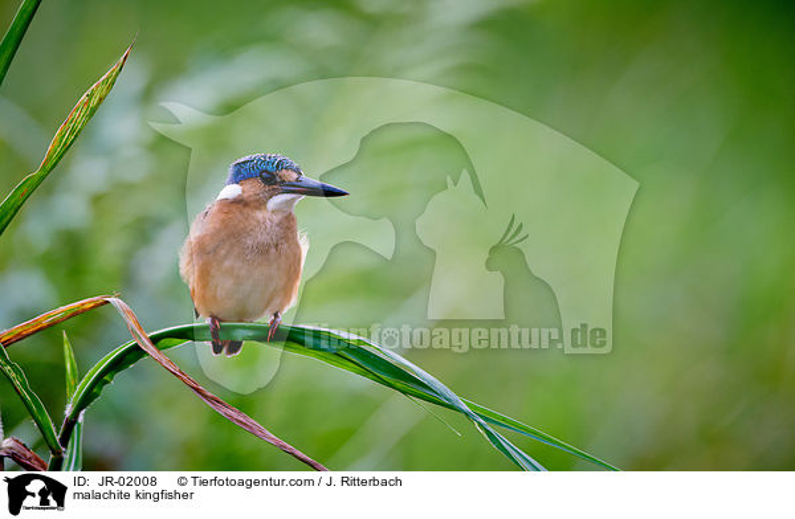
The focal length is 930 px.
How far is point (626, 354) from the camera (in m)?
0.530
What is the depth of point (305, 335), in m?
0.349
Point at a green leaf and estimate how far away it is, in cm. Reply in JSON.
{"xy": [329, 355], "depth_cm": 35.2}
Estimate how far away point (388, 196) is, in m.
0.523
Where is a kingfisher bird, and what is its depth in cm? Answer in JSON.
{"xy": [248, 246], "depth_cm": 42.4}
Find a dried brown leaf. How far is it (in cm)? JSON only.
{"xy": [202, 391], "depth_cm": 32.6}
